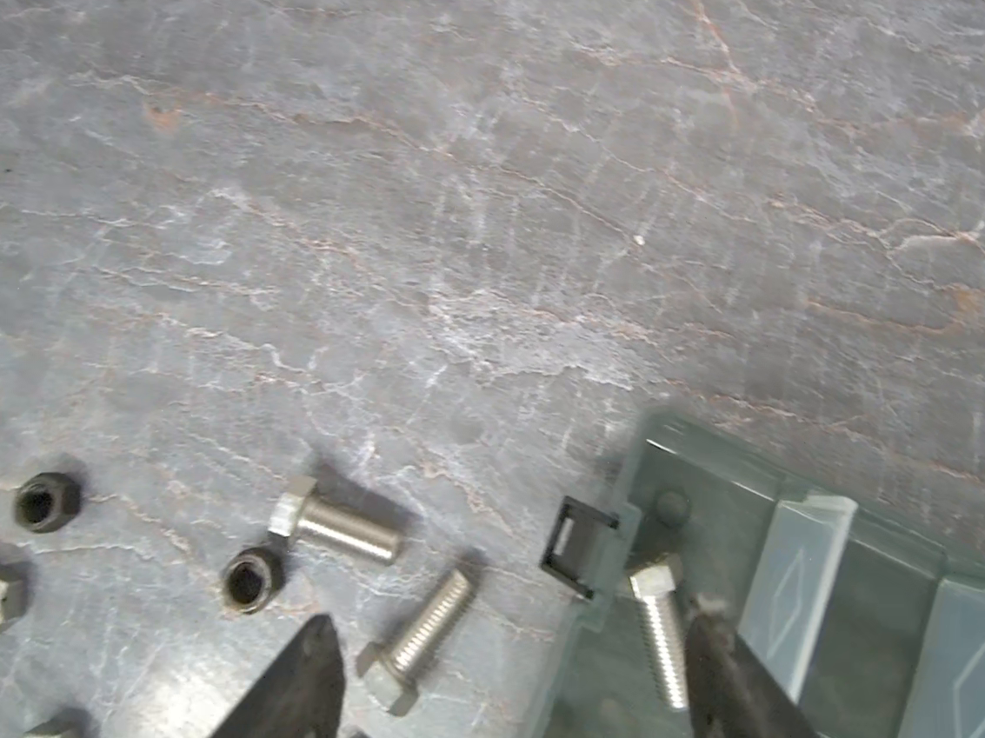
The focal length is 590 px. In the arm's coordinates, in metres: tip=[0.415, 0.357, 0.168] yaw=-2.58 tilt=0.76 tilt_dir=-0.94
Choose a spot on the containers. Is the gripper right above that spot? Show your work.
Containers: at (811, 581)
Going straight down, the gripper lands at: (527, 571)
Error right in the image: about 0.088 m
Error up in the image: about 0.003 m
Image right, in the arm's axes = (cos(yaw), sin(yaw)) = (cos(-2.58), sin(-2.58)) = (-0.846, -0.533)
Image up, in the arm's axes = (-sin(yaw), cos(yaw)) = (0.533, -0.846)
Move = error right * image right + error up * image up = 0.088 * (-0.846, -0.533) + 0.003 * (0.533, -0.846) = (-0.073, -0.049) m
Target = tip + move = (0.415, 0.357) + (-0.073, -0.049) = (0.342, 0.308) m
Distance to move = sqrt((-0.073)^2 + (-0.049)^2) = 0.088 m
Lined up (within 0.02 m)? 0.088 >= 0.02, so no
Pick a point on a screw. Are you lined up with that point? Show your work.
Screw: at (661, 635)
Going straight down, the gripper lands at: (527, 571)
Error right in the image: about 0.048 m
Error up in the image: about -0.018 m
Image right, in the arm's axes = (cos(yaw), sin(yaw)) = (cos(-2.58), sin(-2.58)) = (-0.846, -0.533)
Image up, in the arm's axes = (-sin(yaw), cos(yaw)) = (0.533, -0.846)
Move = error right * image right + error up * image up = 0.048 * (-0.846, -0.533) + (-0.018) * (0.533, -0.846) = (-0.050, -0.010) m
Target = tip + move = (0.415, 0.357) + (-0.050, -0.010) = (0.365, 0.347) m
Distance to move = sqrt((-0.050)^2 + (-0.010)^2) = 0.051 m
Lined up (within 0.02 m)? 0.051 >= 0.02, so no
